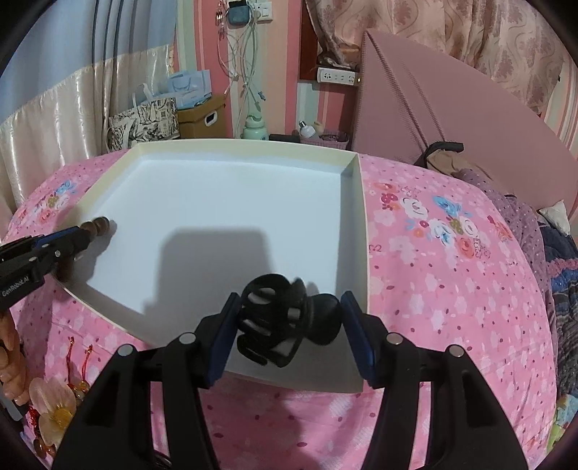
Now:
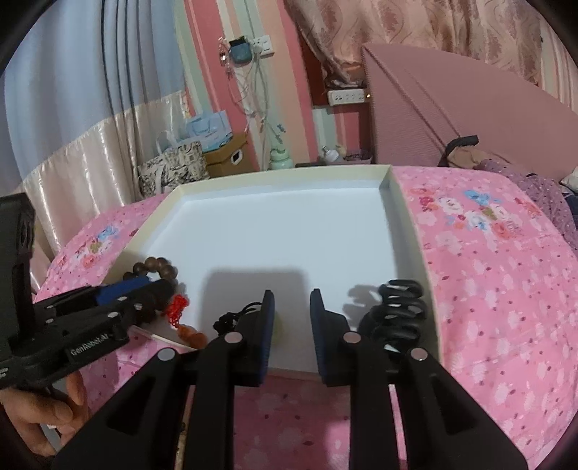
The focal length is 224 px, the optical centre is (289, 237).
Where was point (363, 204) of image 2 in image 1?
[320, 189]
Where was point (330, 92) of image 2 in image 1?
[319, 69]
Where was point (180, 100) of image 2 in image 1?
[166, 54]
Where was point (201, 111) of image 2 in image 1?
[185, 67]
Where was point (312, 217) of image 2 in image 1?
[262, 195]
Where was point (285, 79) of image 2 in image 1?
[277, 48]
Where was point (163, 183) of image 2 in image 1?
[131, 137]
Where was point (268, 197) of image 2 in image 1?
[223, 167]
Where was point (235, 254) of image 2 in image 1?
[176, 224]
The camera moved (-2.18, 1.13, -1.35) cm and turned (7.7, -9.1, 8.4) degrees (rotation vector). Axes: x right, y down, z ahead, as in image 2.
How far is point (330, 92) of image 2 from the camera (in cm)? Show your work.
Same point in image 1: (319, 69)
Lens distortion: too large to triangulate
Estimated depth ≈ 72.8 cm
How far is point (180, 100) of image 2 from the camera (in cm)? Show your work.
Same point in image 1: (166, 54)
Lens distortion: too large to triangulate
Estimated depth ≈ 79.9 cm
